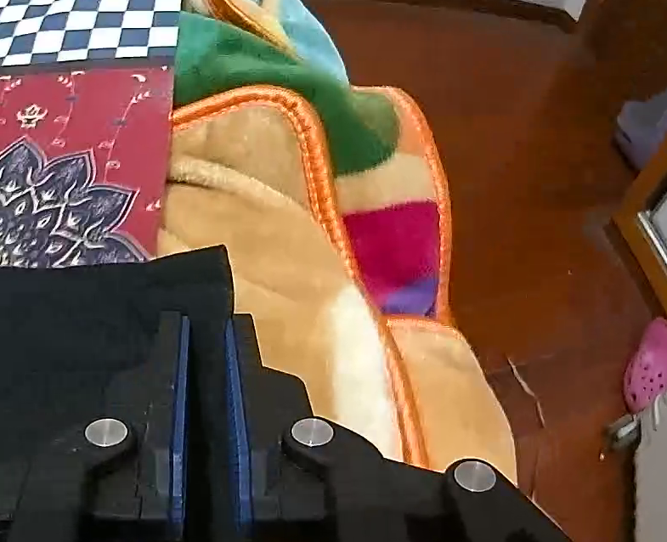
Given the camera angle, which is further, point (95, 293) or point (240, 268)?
point (240, 268)

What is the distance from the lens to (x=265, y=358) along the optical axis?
0.615 ft

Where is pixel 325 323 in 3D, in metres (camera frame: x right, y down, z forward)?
(-0.003, 0.020, 0.204)

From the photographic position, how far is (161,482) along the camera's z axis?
72 millimetres

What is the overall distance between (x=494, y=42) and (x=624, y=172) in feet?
2.031

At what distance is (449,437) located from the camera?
0.210 m

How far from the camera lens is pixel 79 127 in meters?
0.222

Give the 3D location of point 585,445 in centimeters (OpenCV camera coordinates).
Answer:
(46.7, 31.7, 83.5)

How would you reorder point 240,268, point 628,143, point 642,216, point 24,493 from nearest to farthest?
point 24,493 → point 240,268 → point 642,216 → point 628,143

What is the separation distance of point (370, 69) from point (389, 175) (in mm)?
1158

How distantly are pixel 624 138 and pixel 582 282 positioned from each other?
1.759 ft

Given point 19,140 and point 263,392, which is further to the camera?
point 19,140

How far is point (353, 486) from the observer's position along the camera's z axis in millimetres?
73

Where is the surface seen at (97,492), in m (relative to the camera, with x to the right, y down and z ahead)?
(-0.032, 0.034, 0.067)

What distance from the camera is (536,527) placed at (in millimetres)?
68

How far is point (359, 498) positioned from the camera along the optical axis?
7.1 cm

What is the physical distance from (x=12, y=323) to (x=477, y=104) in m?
1.363

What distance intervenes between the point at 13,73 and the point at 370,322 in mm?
222

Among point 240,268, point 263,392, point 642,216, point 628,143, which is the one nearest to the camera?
point 263,392

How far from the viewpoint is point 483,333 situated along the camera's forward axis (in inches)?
35.94

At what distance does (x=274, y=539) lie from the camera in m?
0.071

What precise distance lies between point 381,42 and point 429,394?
137.2 cm

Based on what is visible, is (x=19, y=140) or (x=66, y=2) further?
(x=66, y=2)
